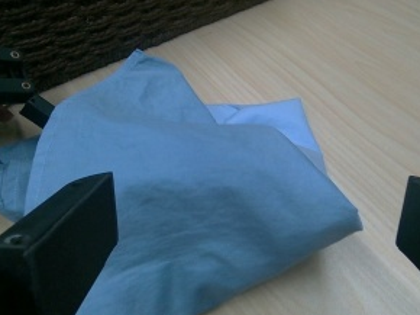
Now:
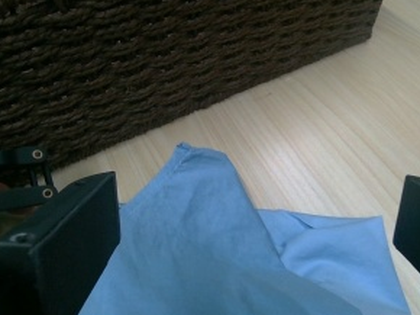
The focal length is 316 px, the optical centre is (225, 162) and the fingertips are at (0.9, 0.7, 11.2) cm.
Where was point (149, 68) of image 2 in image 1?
[105, 0]
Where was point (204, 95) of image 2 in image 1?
[155, 31]
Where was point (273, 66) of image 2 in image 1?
[210, 8]
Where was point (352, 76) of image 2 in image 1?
[278, 16]
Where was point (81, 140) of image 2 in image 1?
[50, 65]
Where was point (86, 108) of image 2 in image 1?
[52, 33]
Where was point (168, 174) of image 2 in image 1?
[126, 70]
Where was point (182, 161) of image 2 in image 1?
[137, 62]
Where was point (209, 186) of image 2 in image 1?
[160, 80]
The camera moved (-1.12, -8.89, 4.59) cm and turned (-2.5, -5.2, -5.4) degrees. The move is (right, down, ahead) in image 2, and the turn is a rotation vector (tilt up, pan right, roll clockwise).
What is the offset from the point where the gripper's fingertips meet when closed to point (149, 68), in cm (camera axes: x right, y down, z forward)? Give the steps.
Same point in image 1: (105, 0)
Lens distortion: small
With the camera's turn undone = (105, 0) rotated by (2.5, 5.2, 5.4) degrees = (150, -22)
Disparity in y = -22 − 68 = -90 px
Pixels from centre = -22 − 162 = -184 px
Depth = (focal length × move down − pixels from centre × move ahead) / disparity = (316 × (-8.89) − (-184) × 4.59) / (-90) = (-2809.24 − (-844.56)) / (-90) = -1964.68 / (-90) = 21.8 cm
Right of the camera = (x − centre x) × depth / focal length = (149 − 225) × 21.8 / 316 = -5.2 cm
Down from the camera = (y − centre y) × depth / focal length = (68 − 162) × 21.8 / 316 = -6.5 cm
Offset = (right, down, depth) − fingertips = (-5.2, -6.5, 21.8) − (0.9, 0.7, 11.2) = (-6.1, -7.2, 10.6) cm
Between the fingers? no
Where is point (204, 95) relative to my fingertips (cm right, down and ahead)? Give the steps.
Same point in image 1: (155, 31)
Lens distortion: small
With the camera's turn undone = (155, 31) rotated by (2.5, 5.2, 5.4) degrees = (197, 12)
Disparity in y = 12 − 95 = -83 px
Pixels from centre = 12 − 162 = -150 px
Depth = (focal length × move down − pixels from centre × move ahead) / disparity = (316 × (-8.89) − (-150) × 4.59) / (-83) = (-2809.24 − (-688.5)) / (-83) = -2120.74 / (-83) = 25.6 cm
Right of the camera = (x − centre x) × depth / focal length = (204 − 225) × 25.6 / 316 = -1.7 cm
Down from the camera = (y − centre y) × depth / focal length = (95 − 162) × 25.6 / 316 = -5.4 cm
Offset = (right, down, depth) − fingertips = (-1.7, -5.4, 25.6) − (0.9, 0.7, 11.2) = (-2.6, -6.1, 14.4) cm
Between the fingers? no
